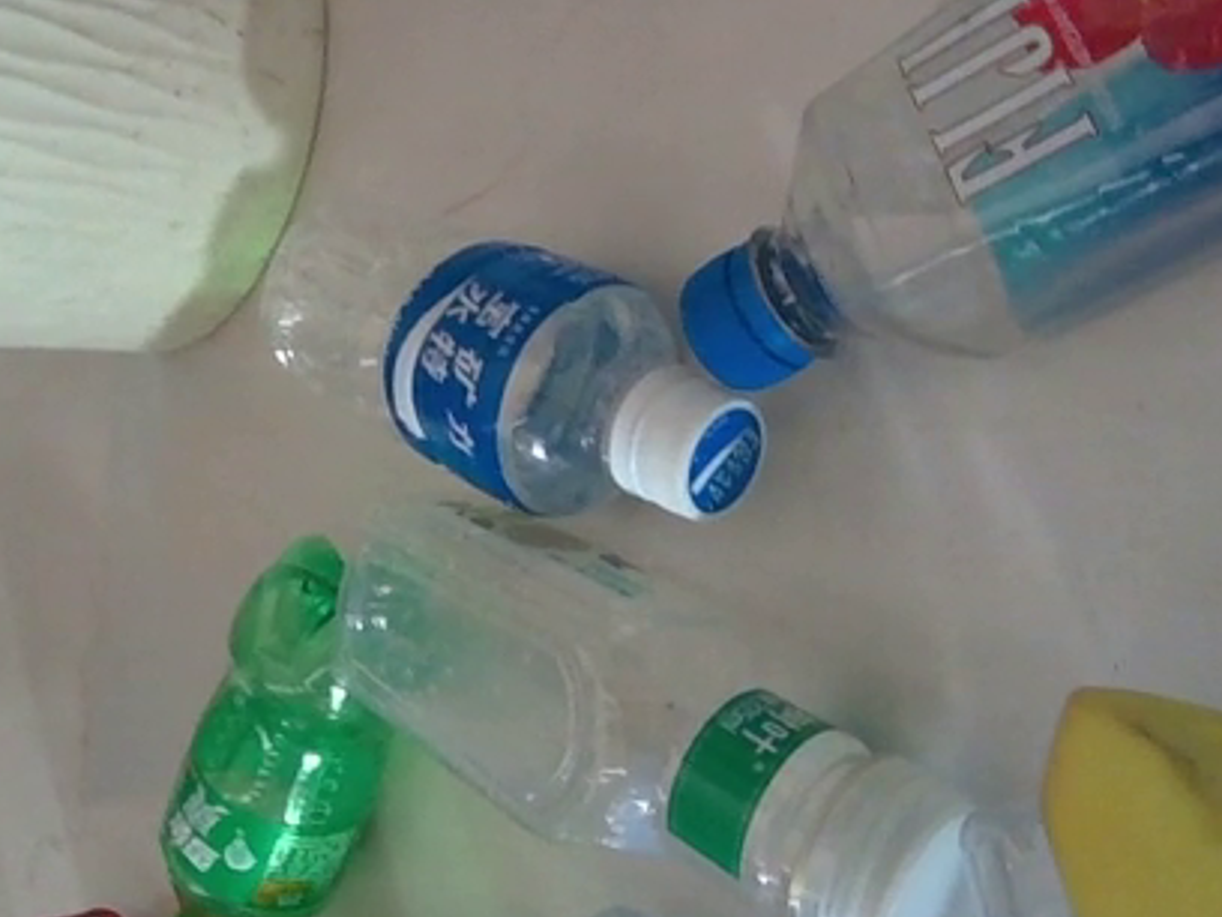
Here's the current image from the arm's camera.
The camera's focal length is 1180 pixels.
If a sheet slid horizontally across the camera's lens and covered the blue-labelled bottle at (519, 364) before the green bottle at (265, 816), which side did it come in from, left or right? Right.
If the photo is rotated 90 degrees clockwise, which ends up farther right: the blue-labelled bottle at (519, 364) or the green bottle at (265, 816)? The blue-labelled bottle.
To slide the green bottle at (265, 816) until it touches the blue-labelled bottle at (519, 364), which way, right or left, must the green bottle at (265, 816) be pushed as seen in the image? Right.
